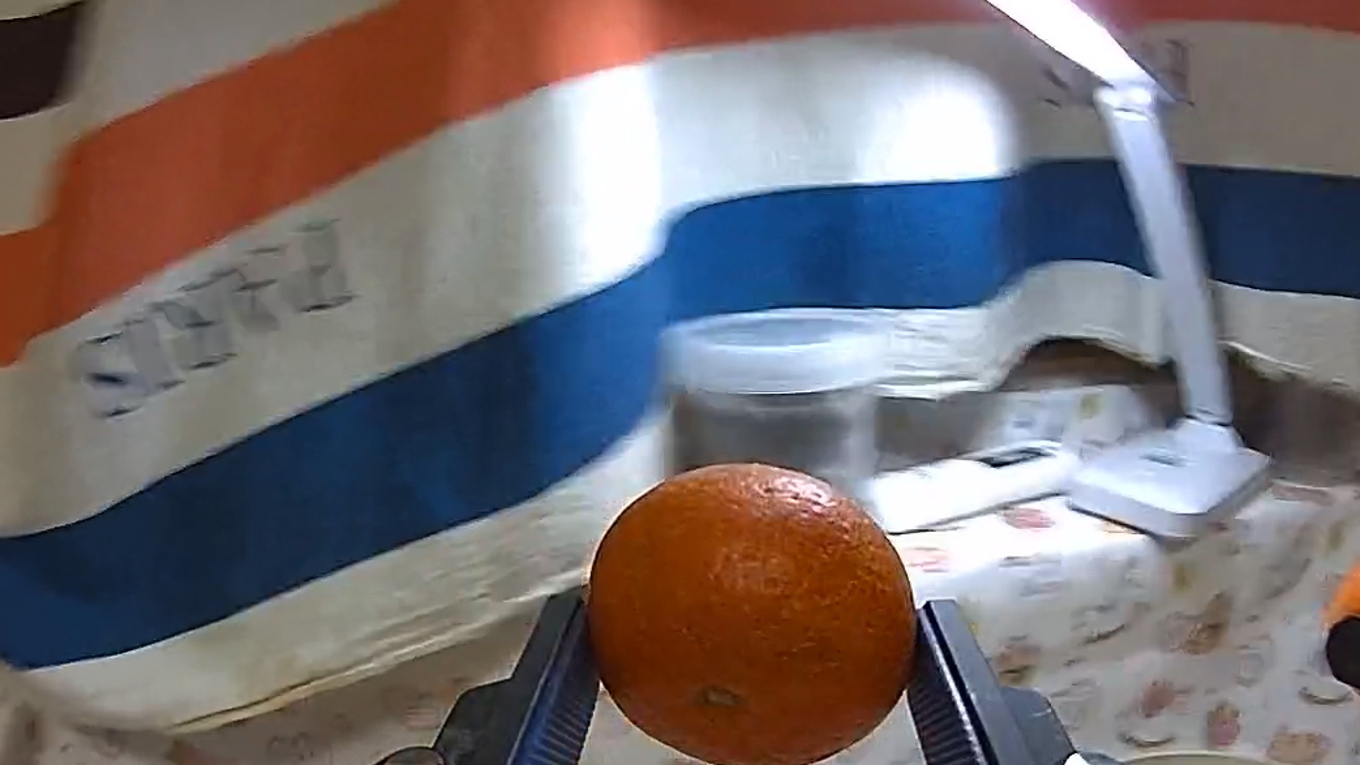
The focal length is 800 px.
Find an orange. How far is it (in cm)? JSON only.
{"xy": [751, 611], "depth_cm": 10.2}
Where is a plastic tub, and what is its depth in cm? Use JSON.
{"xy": [781, 389], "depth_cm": 33.5}
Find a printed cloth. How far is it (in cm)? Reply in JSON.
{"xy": [295, 5], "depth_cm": 25.0}
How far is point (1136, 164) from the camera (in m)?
0.34
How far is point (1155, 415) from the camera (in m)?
0.48
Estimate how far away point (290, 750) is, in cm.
32.5
